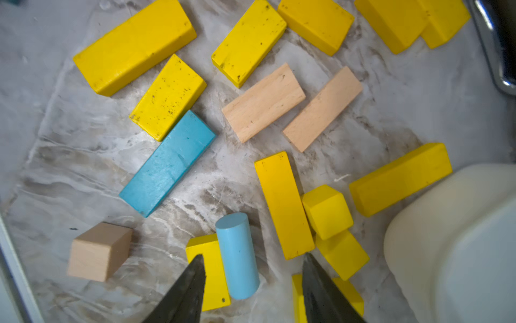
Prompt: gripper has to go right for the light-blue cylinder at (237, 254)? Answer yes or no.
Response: No.

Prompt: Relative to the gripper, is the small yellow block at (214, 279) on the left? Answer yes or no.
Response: Yes.

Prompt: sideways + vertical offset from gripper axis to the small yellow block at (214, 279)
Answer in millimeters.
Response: left 37, then down 73

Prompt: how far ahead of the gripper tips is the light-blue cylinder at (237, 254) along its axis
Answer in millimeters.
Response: 37

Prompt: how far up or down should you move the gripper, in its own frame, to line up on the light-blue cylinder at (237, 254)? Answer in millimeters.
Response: down 42

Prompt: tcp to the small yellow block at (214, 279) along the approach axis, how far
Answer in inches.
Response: 1.5

